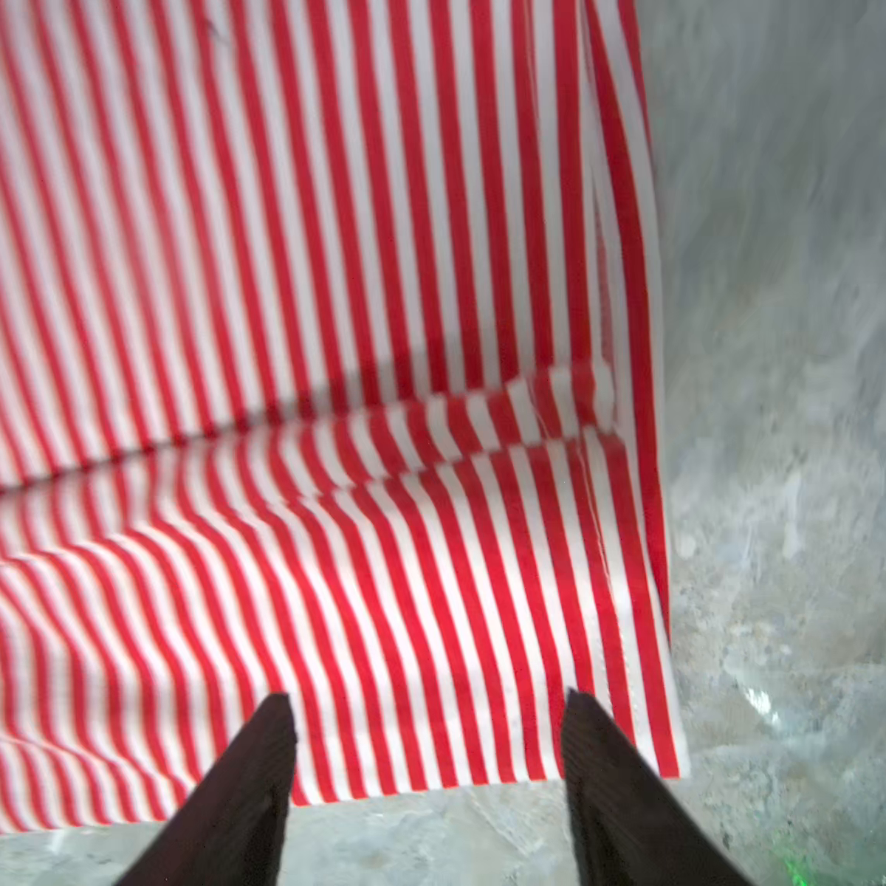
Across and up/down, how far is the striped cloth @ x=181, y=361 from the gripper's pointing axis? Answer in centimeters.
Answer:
left by 6.4 centimeters and up by 4.4 centimeters
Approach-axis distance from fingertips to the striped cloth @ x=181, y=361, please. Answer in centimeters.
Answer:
approx. 6.8 centimeters
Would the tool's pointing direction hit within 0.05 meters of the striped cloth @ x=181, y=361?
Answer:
no
